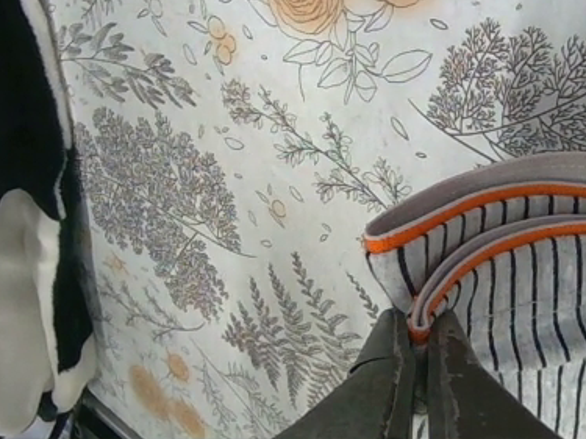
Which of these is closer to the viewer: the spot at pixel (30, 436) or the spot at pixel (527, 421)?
The spot at pixel (527, 421)
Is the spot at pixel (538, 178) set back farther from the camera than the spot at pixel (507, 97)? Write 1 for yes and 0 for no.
0
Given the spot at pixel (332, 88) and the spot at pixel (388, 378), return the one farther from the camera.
The spot at pixel (332, 88)
